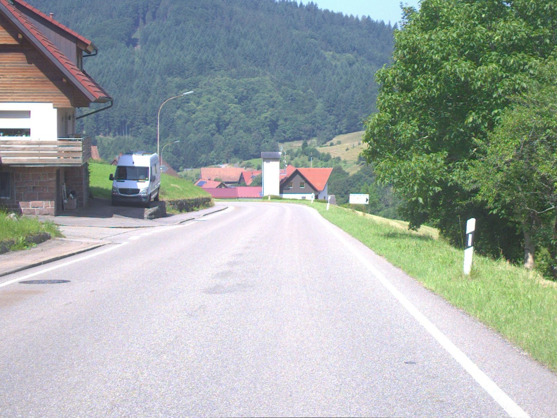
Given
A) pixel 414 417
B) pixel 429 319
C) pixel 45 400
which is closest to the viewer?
pixel 414 417

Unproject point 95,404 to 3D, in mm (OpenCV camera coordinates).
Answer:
(-1259, 1338, 8244)

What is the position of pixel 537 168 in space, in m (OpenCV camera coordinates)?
(6.34, -0.99, 29.08)

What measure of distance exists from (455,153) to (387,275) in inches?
499

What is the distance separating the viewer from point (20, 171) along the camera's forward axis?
52981mm

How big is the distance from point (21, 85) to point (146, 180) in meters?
10.7

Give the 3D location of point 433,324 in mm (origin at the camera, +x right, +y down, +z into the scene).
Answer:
(1736, 1280, 13353)

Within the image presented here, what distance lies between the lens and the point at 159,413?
799 cm

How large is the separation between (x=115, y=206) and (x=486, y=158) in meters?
28.3

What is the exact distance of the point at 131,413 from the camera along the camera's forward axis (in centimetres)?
806

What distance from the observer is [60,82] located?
52.3 metres

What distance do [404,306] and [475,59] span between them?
1805 cm

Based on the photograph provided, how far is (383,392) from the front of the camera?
8.97 meters

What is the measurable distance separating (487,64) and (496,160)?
4399 mm

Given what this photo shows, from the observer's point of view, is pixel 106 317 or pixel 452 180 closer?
pixel 106 317

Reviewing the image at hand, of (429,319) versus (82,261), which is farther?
(82,261)

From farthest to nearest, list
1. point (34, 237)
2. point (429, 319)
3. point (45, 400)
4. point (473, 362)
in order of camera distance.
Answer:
point (34, 237)
point (429, 319)
point (473, 362)
point (45, 400)

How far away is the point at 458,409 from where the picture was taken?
26.8 feet

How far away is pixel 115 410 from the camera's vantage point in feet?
26.7

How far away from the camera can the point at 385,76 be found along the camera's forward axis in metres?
33.5

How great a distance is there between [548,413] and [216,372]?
289cm

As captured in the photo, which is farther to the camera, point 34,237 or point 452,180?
point 452,180

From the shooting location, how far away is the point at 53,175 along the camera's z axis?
52.9m
